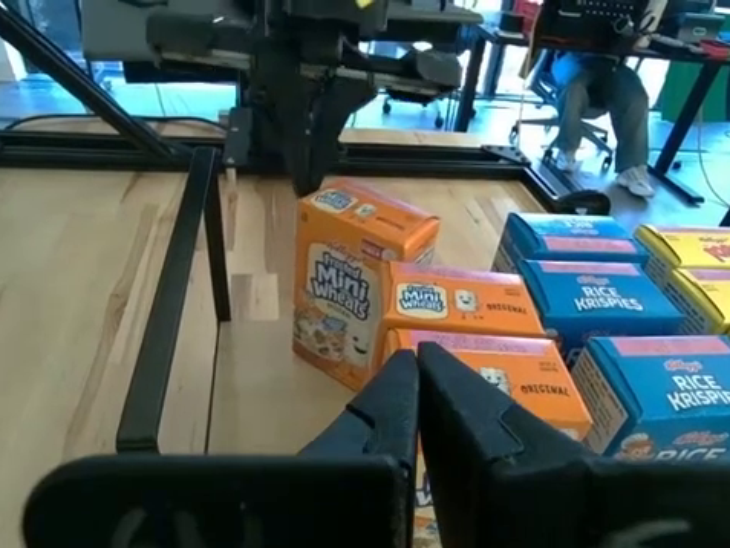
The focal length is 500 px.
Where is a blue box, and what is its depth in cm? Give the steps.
Position in the image: (540, 236)
Edge pixels: (501, 242), (638, 242)
Span in pixels = 638 - 501 = 137 px
True span ≈ 7.7 cm
Distance = focal length · true span / span in pixels = 500 · 7.7 / 137 = 28.1 cm
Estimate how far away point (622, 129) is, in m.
3.05
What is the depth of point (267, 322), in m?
0.38
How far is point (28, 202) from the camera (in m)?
0.55
